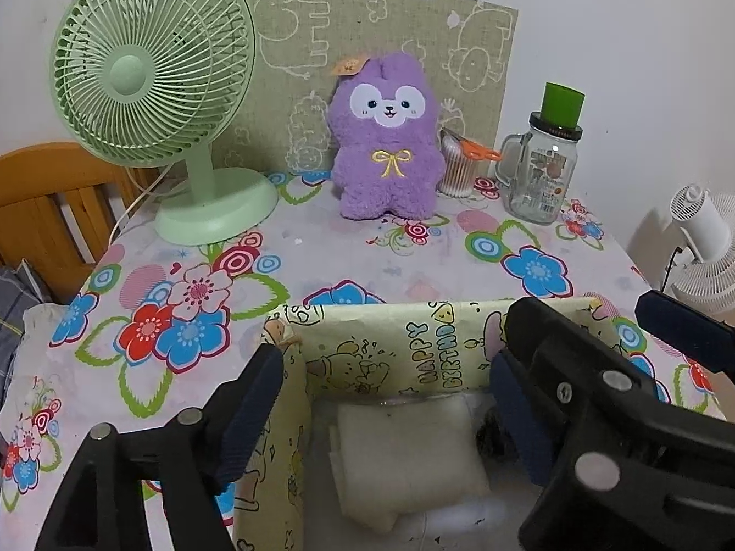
Against the purple plush toy, is the yellow cartoon-print box at (x=410, y=348) farther from or nearer to the camera? Choose farther or closer.
[A] closer [B] farther
-> A
Regarding the picture, is the green desk fan down or up from the yellow cartoon-print box at (x=410, y=348)?
[A] up [B] down
-> A
Is it left or right that the green desk fan needs to move in order to be horizontally centred in the image?
[A] left [B] right
-> B
In camera depth, does carrying the purple plush toy to the green desk fan take it farther from the lens or closer to the lens?
[A] farther [B] closer
-> B
Determine if the purple plush toy sits right or left of the green desk fan in the picture.
[A] right [B] left
-> A
To drag the yellow cartoon-print box at (x=410, y=348) across to the purple plush toy, does it go up or down in the image?
[A] down [B] up
-> B
To reach the green desk fan, which way would the yellow cartoon-print box at (x=410, y=348) need to slide across the image, right or left?
[A] right [B] left
-> B
